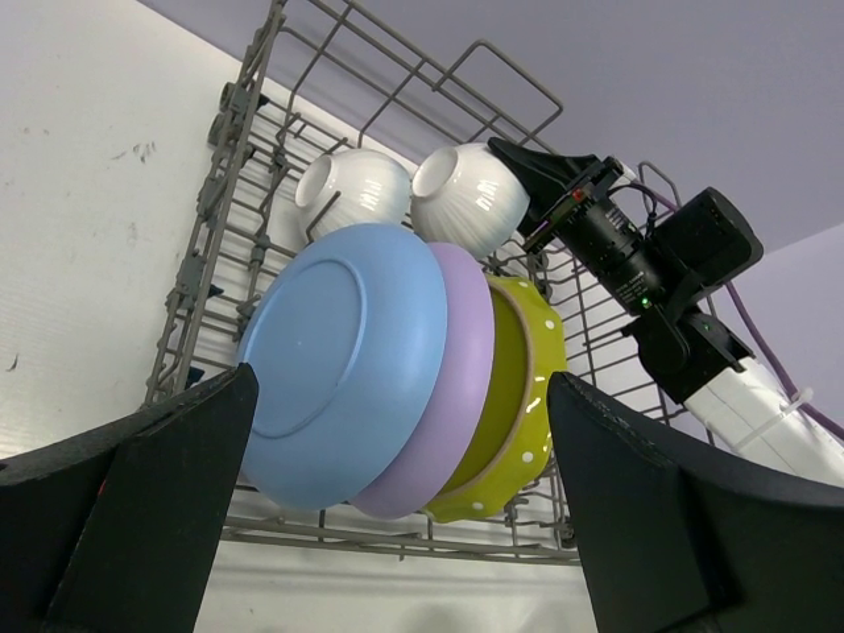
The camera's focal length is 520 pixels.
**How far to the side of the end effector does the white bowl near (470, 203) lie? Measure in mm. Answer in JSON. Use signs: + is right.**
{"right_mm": 44}

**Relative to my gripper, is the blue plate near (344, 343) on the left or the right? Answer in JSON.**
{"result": "left"}

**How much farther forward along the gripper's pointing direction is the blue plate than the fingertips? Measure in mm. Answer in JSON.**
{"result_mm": 98}

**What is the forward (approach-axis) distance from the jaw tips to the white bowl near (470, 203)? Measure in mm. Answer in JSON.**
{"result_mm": 268}

